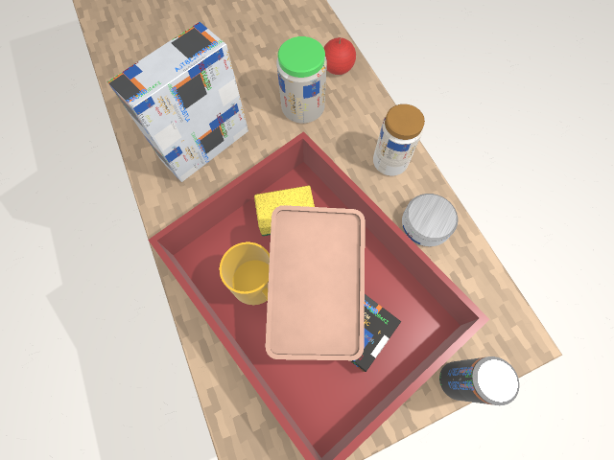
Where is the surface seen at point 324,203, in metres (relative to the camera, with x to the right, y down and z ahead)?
(0.031, -0.046, 0.671)

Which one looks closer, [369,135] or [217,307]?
[217,307]

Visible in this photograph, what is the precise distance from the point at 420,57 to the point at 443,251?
136.1cm

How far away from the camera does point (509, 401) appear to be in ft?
1.426

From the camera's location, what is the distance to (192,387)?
4.002 feet

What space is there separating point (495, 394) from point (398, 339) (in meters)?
0.168

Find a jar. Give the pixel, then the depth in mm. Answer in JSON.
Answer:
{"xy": [398, 139], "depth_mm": 592}

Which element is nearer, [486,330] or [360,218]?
[360,218]

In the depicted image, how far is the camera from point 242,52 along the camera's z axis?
805 millimetres

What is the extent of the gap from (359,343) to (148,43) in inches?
29.34

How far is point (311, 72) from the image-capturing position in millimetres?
619

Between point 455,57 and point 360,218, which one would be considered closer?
point 360,218

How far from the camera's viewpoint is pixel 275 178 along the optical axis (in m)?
0.679

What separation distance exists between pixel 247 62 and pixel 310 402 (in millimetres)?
654

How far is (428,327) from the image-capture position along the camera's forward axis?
0.592 metres

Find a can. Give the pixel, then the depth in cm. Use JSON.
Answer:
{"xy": [429, 219], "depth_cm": 62.2}

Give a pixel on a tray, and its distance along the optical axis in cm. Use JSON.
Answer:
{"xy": [316, 284], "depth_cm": 53.9}

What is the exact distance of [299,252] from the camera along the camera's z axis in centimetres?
54.4

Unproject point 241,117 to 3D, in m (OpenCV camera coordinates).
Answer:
(-0.117, -0.201, 0.685)

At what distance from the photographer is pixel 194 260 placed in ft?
2.087
